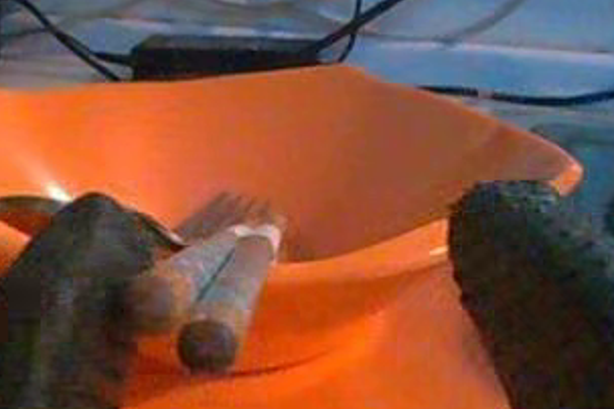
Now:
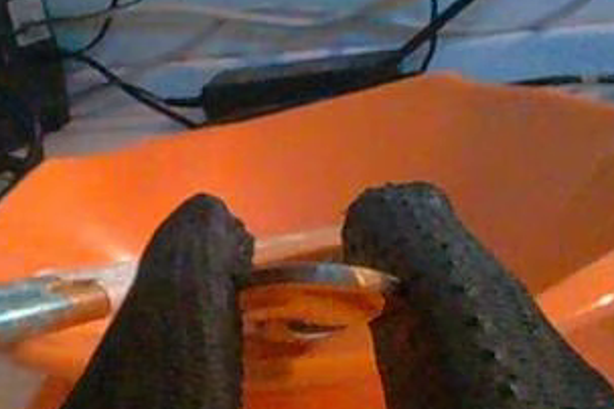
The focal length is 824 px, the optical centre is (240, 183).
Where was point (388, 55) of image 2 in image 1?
[309, 44]
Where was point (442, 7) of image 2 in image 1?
[365, 7]
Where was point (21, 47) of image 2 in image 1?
out of view
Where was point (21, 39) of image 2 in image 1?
out of view
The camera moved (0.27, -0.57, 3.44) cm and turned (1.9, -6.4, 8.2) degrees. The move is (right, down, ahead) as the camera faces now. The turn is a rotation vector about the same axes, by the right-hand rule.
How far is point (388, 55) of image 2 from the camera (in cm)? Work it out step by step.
In image 1: (309, 44)
Lens distortion: small
Without the rotation = (309, 44) rotated by (-1.9, 6.4, -8.2) degrees = (383, 55)
Disparity in x = 383 - 388 = -5 px, too small to triangulate
Depth by eye ~ 52.9 cm
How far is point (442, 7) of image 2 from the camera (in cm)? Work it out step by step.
In image 1: (365, 7)
Lens distortion: small
Without the rotation = (365, 7) rotated by (-1.9, 6.4, -8.2) degrees = (435, 9)
Disparity in x = 435 - 442 = -7 px, too small to triangulate
Depth by eye ~ 52.6 cm
